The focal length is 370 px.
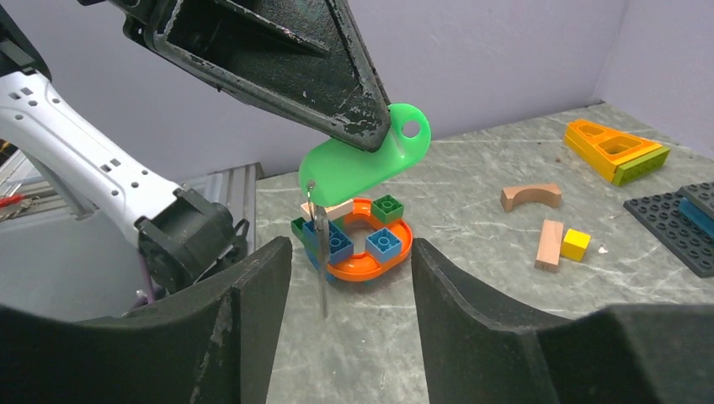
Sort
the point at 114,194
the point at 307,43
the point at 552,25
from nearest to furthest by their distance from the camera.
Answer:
1. the point at 307,43
2. the point at 114,194
3. the point at 552,25

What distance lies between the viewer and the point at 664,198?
49.3 centimetres

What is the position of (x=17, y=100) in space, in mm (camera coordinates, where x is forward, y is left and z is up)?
(340, 326, 94)

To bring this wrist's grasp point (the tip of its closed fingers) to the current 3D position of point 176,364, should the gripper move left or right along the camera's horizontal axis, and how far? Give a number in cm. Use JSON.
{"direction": "left", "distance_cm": 2.5}

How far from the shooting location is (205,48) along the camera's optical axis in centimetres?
12.4

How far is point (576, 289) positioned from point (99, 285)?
2.009 feet

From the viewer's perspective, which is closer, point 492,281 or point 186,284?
point 186,284

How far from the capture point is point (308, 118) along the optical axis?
11.9cm

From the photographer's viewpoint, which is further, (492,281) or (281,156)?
(281,156)

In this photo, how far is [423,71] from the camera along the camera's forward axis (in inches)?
25.53

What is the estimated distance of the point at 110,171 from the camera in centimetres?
35.4

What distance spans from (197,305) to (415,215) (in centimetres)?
47.4

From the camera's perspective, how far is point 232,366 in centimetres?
8.3

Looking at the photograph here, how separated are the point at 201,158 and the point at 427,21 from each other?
461 mm

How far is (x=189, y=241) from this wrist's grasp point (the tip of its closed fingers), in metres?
0.264

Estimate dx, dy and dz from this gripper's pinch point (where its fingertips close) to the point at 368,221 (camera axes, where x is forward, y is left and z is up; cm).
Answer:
(35.9, -1.2, -1.1)

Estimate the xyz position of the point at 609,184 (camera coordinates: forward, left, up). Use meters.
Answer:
(0.539, -0.366, 0.023)

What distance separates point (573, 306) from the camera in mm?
399

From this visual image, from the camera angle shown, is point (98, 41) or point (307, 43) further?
point (98, 41)

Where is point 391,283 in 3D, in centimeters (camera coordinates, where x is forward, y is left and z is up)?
(45.0, -3.4, -10.2)

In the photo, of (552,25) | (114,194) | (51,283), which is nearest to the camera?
(114,194)

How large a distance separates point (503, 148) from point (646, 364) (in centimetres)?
66.0

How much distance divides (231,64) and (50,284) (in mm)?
579

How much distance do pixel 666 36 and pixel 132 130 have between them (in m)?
0.892

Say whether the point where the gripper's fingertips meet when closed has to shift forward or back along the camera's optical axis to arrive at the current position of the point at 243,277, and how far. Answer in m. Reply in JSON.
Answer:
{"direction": "back", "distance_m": 0.051}

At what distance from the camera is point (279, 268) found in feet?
0.411

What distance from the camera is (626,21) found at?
0.653 meters
